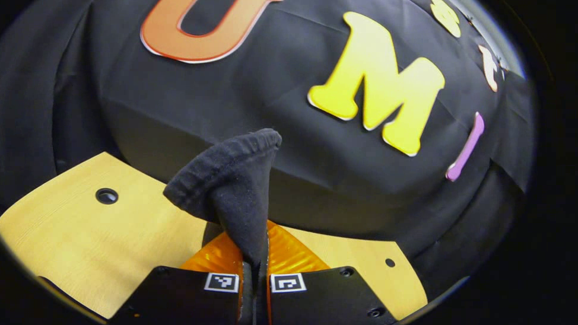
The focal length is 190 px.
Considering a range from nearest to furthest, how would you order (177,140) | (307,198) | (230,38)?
(230,38), (177,140), (307,198)

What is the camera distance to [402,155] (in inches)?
16.05

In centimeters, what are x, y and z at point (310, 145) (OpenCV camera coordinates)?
(4.4, -3.8, 38.2)

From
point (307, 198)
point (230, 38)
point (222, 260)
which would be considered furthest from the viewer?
point (307, 198)

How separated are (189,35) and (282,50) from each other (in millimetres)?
193

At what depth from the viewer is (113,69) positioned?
0.242 metres

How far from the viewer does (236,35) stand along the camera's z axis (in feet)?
0.896

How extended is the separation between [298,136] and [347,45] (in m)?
0.240

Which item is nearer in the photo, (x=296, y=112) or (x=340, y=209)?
(x=296, y=112)

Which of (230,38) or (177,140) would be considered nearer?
(230,38)

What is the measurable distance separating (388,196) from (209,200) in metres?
0.480

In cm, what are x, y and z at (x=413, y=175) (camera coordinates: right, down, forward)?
(33.0, 4.6, 42.3)

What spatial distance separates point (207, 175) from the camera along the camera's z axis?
8.1cm

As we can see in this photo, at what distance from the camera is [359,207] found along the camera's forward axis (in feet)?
1.563

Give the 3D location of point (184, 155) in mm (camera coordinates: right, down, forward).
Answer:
(-222, -15, 363)

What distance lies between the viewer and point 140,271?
0.179 metres

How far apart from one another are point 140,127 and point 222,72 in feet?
0.767

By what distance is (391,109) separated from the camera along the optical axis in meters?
0.358

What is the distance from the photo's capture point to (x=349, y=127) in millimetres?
373

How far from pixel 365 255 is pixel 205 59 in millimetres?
735

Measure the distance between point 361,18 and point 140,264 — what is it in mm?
670

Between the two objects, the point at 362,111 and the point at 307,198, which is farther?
the point at 307,198

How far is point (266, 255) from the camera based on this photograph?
0.092 meters
